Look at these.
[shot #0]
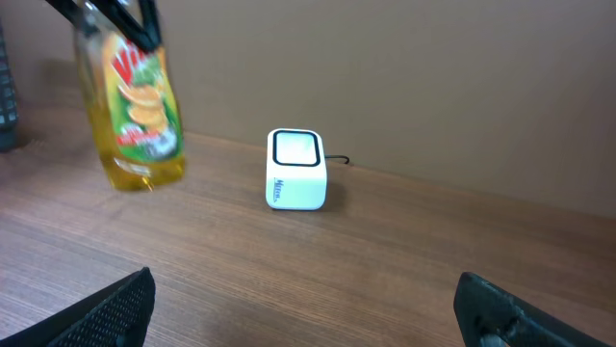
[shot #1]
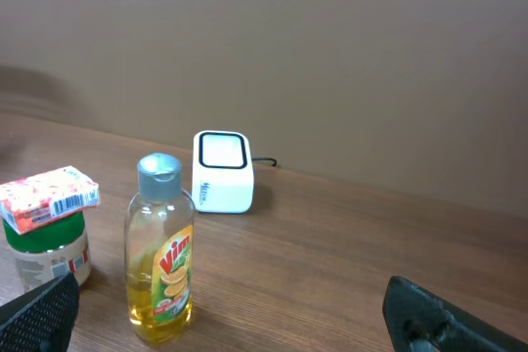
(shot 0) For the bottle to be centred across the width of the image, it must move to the right.
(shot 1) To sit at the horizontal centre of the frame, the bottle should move right.
